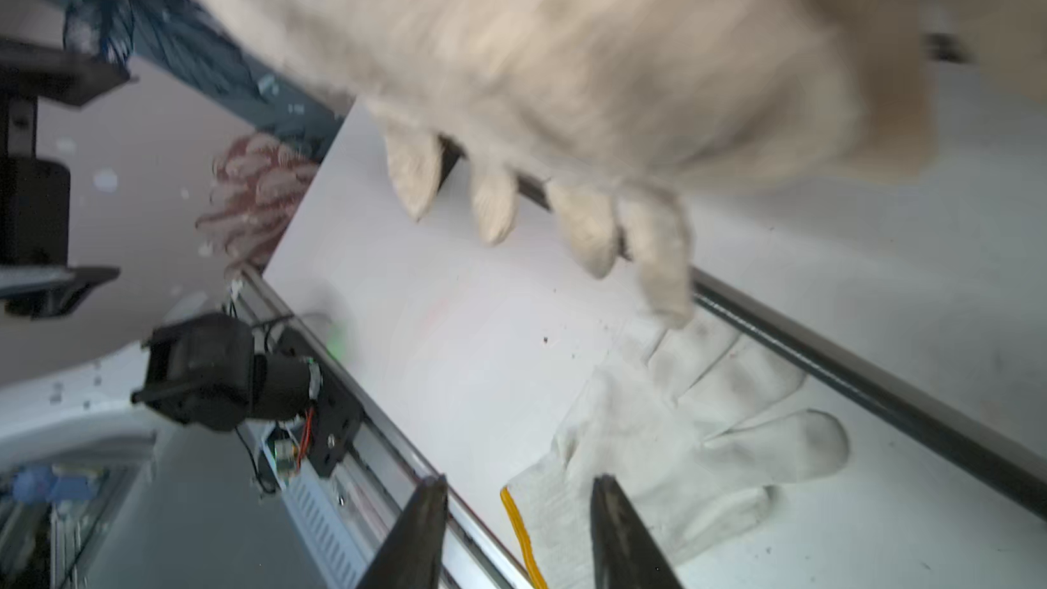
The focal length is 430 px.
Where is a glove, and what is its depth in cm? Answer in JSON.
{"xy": [652, 426], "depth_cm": 27.2}
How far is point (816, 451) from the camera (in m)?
0.22
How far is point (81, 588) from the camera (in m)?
0.63
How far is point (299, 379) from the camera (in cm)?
45.9
